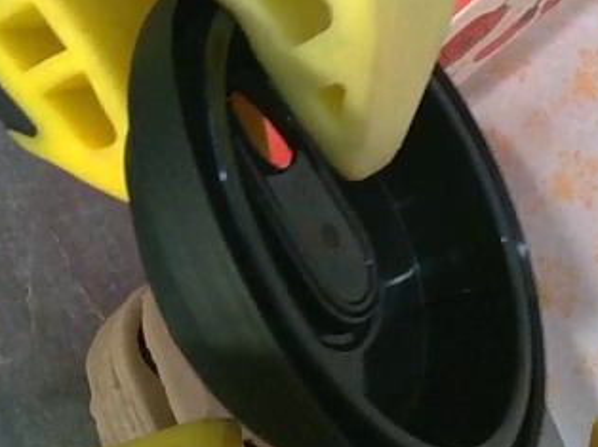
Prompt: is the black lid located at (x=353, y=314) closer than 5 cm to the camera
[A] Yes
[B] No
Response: B

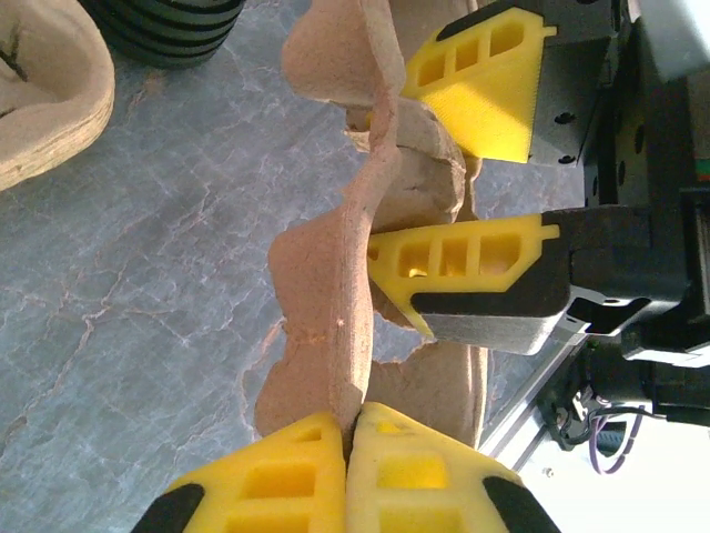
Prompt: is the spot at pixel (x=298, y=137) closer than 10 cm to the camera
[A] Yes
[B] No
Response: B

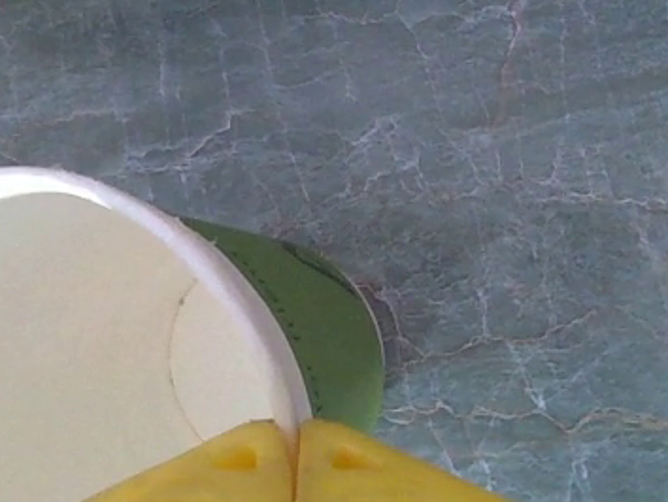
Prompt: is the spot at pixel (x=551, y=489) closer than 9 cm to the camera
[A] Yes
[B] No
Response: B

